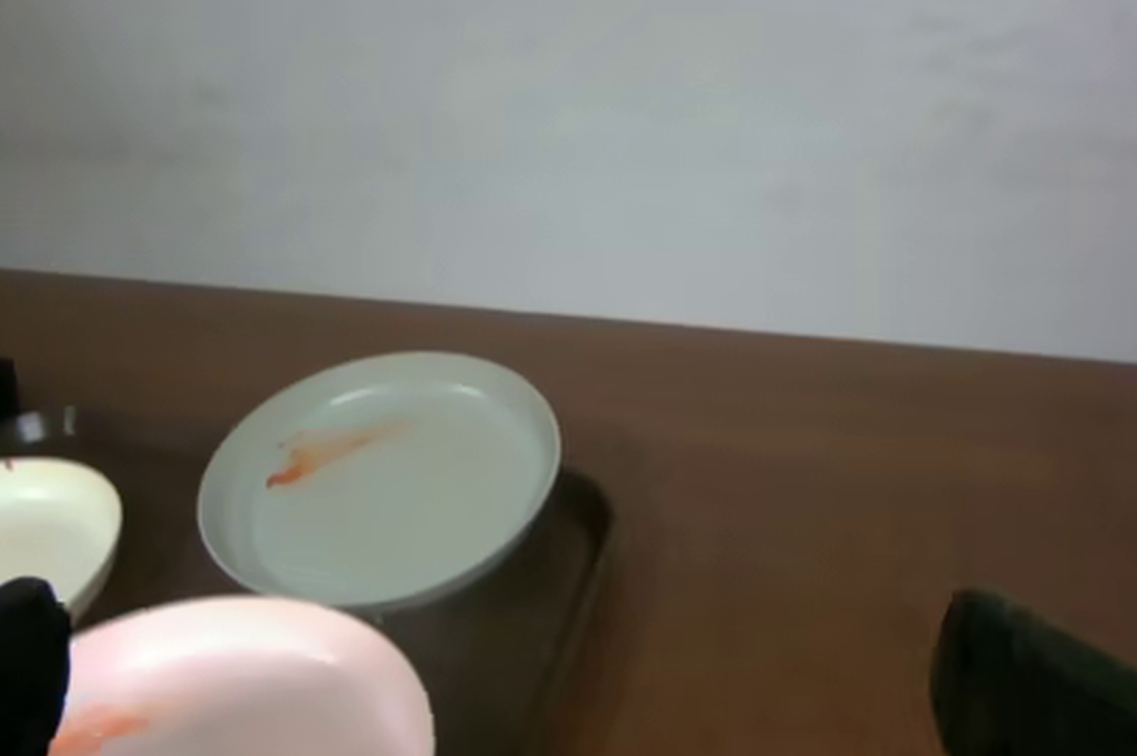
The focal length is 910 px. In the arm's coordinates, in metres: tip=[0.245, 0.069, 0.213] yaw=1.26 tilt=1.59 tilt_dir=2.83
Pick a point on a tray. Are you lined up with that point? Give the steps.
Tray: pixel (561, 567)
Spot straight below the gripper: below the image
Error right in the image ≈ 0.008 m
Error up in the image ≈ 0.273 m
Image right, in the arm's axes = (cos(yaw), sin(yaw)) = (cos(1.26), sin(1.26)) = (0.306, 0.952)
Image up, in the arm's axes = (-sin(yaw), cos(yaw)) = (-0.952, 0.306)
Move = error right · image right + error up · image up = 0.008 · (0.306, 0.952) + 0.273 · (-0.952, 0.306) = (-0.257, 0.091) m
New position = tip + move = (0.245, 0.069) + (-0.257, 0.091) = (-0.012, 0.160) m
Distance to move = √((-0.257)² + 0.091²) = 0.273 m
Lined up (within 0.02 m)? 0.273 ≥ 0.02, so no
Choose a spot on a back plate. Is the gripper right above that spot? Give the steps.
Back plate: pixel (385, 477)
Spot straight below the gripper: below the image
Error right in the image ≈ -0.083 m
Error up in the image ≈ 0.341 m
Image right, in the arm's axes = (cos(yaw), sin(yaw)) = (cos(1.26), sin(1.26)) = (0.306, 0.952)
Image up, in the arm's axes = (-sin(yaw), cos(yaw)) = (-0.952, 0.306)
Move = error right · image right + error up · image up = -0.083 · (0.306, 0.952) + 0.341 · (-0.952, 0.306) = (-0.350, 0.025) m
New position = tip + move = (0.245, 0.069) + (-0.350, 0.025) = (-0.105, 0.094) m
Distance to move = √((-0.350)² + 0.025²) = 0.351 m
Lined up (within 0.02 m)? 0.351 ≥ 0.02, so no
